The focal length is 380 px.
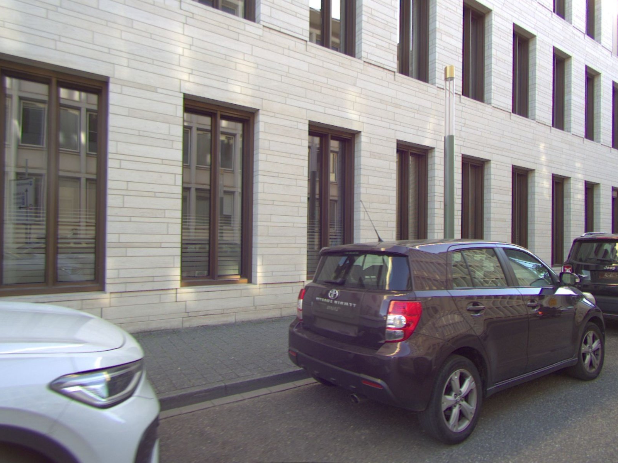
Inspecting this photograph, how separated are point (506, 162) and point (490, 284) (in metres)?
9.25

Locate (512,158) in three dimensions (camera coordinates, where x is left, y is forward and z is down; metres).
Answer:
(-6.11, 11.50, -2.11)

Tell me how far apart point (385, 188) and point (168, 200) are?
15.5ft

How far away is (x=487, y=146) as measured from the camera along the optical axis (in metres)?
10.8

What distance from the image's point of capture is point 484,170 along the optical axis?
10.9 meters

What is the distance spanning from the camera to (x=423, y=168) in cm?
962

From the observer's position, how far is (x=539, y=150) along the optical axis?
12.4 m

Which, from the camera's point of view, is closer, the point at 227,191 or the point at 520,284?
the point at 520,284

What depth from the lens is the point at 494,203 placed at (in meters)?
10.9

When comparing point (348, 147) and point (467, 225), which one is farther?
point (467, 225)

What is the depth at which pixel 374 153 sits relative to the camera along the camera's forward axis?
27.4ft

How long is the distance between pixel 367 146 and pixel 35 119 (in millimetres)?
7543

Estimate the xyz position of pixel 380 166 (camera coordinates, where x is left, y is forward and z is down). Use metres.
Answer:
(-1.59, 8.46, -1.39)

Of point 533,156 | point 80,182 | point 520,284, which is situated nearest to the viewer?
point 520,284

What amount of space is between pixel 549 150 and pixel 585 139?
2.78m

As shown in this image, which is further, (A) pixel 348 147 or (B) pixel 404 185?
(B) pixel 404 185

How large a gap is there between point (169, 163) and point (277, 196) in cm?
197

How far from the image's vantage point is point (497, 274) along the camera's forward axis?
3624mm

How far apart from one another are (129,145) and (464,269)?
487cm

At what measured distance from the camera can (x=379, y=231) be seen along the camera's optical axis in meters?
8.39

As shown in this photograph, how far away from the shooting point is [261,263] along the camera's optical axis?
6.83 meters

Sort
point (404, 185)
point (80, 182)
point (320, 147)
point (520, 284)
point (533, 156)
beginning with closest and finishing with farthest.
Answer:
point (520, 284), point (320, 147), point (404, 185), point (80, 182), point (533, 156)

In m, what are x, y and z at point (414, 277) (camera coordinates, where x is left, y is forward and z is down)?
(-0.81, 2.92, 0.34)
